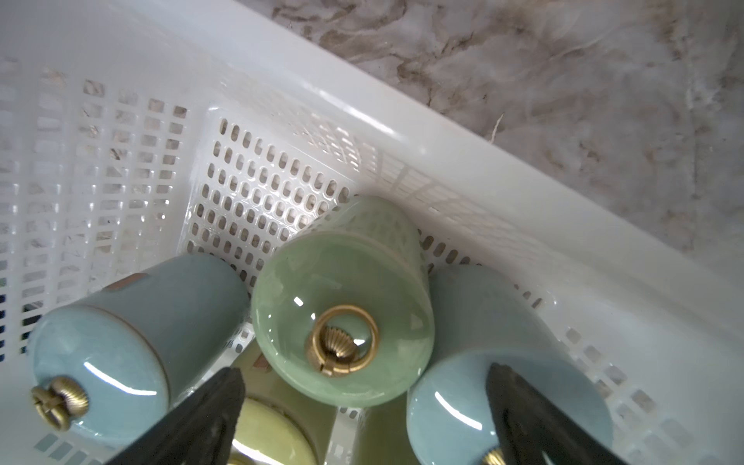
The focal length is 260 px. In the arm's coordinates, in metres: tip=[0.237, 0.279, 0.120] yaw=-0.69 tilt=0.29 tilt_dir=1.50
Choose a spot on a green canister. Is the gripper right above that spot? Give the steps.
Green canister: pixel (339, 304)
Spot straight below the gripper: (371, 366)
Offset right in the image ≈ -0.011 m
Offset up in the image ≈ 0.025 m
Image right, in the arm's axes = (cos(yaw), sin(yaw)) = (cos(-0.69), sin(-0.69)) = (0.771, -0.637)
Image up, in the arm's axes = (-sin(yaw), cos(yaw)) = (0.637, 0.771)
Move = offset right × image right + offset up × image up = -0.011 × (0.771, -0.637) + 0.025 × (0.637, 0.771) = (0.007, 0.026) m
Goal = tip + move = (0.237, 0.279) + (0.007, 0.026) = (0.244, 0.305) m
Length of the move = √(0.007² + 0.026²) = 0.027 m
Lined up (within 0.02 m)? 0.027 ≥ 0.02, so no
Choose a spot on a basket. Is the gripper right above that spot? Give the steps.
Basket: pixel (189, 131)
Spot straight below the gripper: (371, 366)
Offset right in the image ≈ -0.137 m
Offset up in the image ≈ 0.092 m
Image right, in the arm's axes = (cos(yaw), sin(yaw)) = (cos(-0.69), sin(-0.69)) = (0.771, -0.637)
Image up, in the arm's axes = (-sin(yaw), cos(yaw)) = (0.637, 0.771)
Move = offset right × image right + offset up × image up = -0.137 × (0.771, -0.637) + 0.092 × (0.637, 0.771) = (-0.047, 0.158) m
Goal = tip + move = (0.237, 0.279) + (-0.047, 0.158) = (0.190, 0.437) m
Length of the move = √((-0.047)² + 0.158²) = 0.165 m
Lined up (within 0.02 m)? 0.165 ≥ 0.02, so no
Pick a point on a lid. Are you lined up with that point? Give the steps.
Lid: pixel (89, 354)
Spot straight below the gripper: (371, 366)
Offset right in the image ≈ -0.136 m
Offset up in the image ≈ -0.011 m (measured in the arm's xy plane; from this camera angle, the point appears above the landing spot)
Image right, in the arm's axes = (cos(yaw), sin(yaw)) = (cos(-0.69), sin(-0.69)) = (0.771, -0.637)
Image up, in the arm's axes = (-sin(yaw), cos(yaw)) = (0.637, 0.771)
Move = offset right × image right + offset up × image up = -0.136 × (0.771, -0.637) + (-0.011) × (0.637, 0.771) = (-0.112, 0.078) m
Goal = tip + move = (0.237, 0.279) + (-0.112, 0.078) = (0.125, 0.357) m
Length of the move = √((-0.112)² + 0.078²) = 0.136 m
Lined up (within 0.02 m)? 0.136 ≥ 0.02, so no
